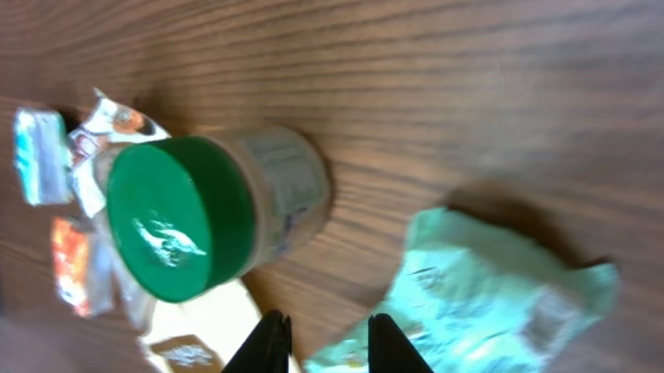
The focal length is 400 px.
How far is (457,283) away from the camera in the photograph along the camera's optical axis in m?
0.142

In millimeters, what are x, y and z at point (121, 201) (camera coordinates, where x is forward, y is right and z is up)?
(165, -87, -6)

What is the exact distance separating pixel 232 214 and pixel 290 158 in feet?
0.150

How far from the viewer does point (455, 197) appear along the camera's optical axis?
17.6 centimetres

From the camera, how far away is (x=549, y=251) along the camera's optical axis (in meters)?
0.160

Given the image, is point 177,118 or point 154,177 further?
point 177,118

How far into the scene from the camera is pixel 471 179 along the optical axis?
0.171 m

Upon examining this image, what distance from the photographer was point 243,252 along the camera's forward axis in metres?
0.158

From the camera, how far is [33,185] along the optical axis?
0.321m

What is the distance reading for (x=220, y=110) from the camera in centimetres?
24.3

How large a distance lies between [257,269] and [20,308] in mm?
420

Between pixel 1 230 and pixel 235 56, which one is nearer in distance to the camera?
pixel 235 56

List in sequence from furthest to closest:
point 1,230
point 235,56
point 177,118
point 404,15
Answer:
1. point 1,230
2. point 177,118
3. point 235,56
4. point 404,15

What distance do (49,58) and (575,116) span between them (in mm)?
390

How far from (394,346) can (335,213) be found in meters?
0.141

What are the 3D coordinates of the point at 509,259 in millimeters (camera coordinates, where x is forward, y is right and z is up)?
(142, 64, -27)

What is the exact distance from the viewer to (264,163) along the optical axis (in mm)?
171

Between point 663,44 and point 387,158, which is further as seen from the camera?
point 387,158

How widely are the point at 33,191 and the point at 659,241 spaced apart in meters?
0.404

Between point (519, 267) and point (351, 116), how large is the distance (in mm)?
102

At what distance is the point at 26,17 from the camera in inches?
13.51

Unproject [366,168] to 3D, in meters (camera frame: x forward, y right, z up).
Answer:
(0.198, 0.017, 0.009)

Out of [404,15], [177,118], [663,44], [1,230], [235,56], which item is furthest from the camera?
[1,230]
